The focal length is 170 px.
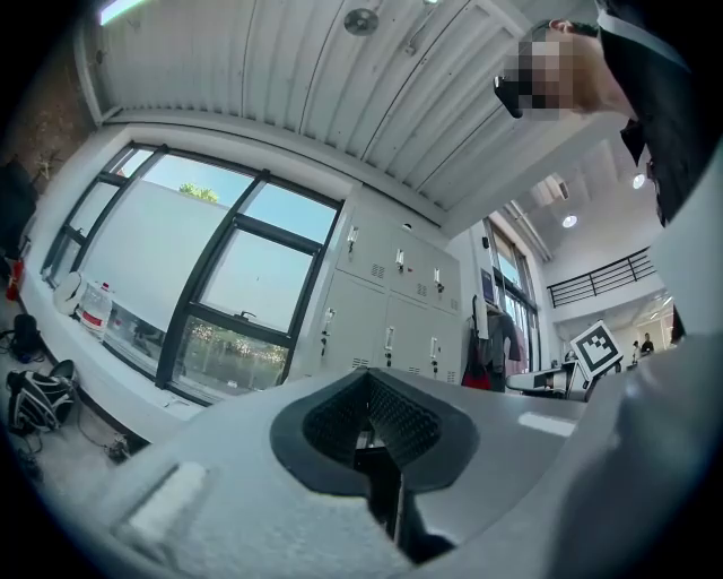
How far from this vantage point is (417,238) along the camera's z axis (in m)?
1.03

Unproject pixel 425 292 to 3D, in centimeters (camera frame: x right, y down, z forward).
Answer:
(33.9, 4.2, 92.0)

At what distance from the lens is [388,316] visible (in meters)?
0.77

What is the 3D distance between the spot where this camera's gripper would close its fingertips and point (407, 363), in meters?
0.73

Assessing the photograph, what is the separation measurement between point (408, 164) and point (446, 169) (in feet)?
1.32

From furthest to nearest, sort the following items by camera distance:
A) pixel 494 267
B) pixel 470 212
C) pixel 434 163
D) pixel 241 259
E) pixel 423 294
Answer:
1. pixel 494 267
2. pixel 470 212
3. pixel 434 163
4. pixel 241 259
5. pixel 423 294

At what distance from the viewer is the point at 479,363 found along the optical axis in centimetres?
125.7

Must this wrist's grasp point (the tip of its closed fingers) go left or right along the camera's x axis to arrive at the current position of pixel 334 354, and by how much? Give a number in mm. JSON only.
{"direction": "left", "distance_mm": 120}

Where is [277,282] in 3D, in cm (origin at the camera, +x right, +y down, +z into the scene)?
(-70.3, -2.1, 129.1)

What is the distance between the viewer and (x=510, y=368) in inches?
52.05

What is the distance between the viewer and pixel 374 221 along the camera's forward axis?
0.91 m

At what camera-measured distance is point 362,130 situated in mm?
1286

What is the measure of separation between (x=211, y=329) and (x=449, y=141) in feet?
8.29

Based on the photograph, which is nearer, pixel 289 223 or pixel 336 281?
pixel 336 281

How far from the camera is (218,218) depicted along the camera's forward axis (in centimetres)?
119.7

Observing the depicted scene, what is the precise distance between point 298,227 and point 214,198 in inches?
36.59

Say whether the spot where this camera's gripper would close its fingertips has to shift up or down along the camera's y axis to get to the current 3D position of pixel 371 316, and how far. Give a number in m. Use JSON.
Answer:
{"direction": "down", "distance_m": 0.083}

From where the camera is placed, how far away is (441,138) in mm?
1201

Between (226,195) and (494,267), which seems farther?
(494,267)

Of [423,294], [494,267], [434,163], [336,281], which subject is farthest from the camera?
[494,267]

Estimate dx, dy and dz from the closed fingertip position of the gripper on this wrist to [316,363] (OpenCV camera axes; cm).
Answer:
(-18.1, 23.4, 46.8)

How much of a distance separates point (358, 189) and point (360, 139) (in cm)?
50.9

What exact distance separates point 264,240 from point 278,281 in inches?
15.54

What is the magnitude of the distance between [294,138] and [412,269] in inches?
67.21

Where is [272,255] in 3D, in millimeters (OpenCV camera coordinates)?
(-774, -252, 1332)

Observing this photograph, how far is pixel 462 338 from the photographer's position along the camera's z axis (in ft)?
5.17
